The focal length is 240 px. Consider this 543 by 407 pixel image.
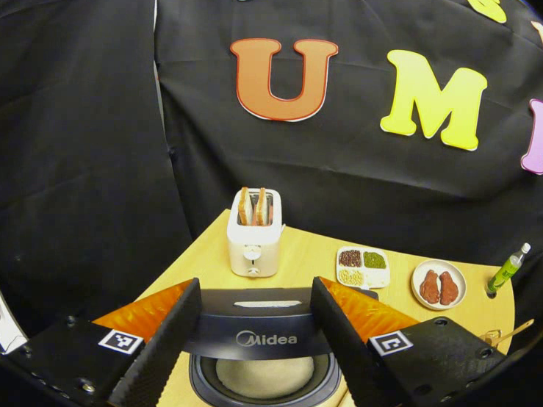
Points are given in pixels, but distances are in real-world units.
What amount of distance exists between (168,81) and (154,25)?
0.268 metres

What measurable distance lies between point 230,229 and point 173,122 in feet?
1.721

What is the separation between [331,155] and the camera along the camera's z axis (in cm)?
67.8

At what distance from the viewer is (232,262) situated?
1.758 feet

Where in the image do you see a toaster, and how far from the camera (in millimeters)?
[255,231], 490 millimeters

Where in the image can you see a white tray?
(362,267)

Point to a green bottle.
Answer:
(508,268)

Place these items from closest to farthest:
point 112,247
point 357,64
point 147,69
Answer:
1. point 357,64
2. point 147,69
3. point 112,247

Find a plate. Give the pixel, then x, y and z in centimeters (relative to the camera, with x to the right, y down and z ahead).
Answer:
(439,284), at (46.7, 26.7, 49.5)

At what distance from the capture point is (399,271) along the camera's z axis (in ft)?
1.862

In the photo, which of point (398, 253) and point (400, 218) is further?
point (400, 218)

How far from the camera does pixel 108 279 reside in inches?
30.85

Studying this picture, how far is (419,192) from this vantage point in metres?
0.649

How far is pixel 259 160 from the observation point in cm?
74.7

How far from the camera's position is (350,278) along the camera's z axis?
548 millimetres

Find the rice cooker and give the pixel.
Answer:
(264,379)

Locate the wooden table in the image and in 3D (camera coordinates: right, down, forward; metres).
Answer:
(311, 254), at (0.112, 0.162, 0.634)

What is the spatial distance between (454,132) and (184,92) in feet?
2.865

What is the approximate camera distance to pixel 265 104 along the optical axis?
2.097 feet

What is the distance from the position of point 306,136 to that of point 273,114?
12.1cm

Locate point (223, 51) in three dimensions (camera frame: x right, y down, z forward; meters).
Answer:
(-0.145, -0.519, 0.556)

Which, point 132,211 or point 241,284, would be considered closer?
point 241,284

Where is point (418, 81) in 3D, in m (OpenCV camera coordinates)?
(0.416, -0.377, 0.474)
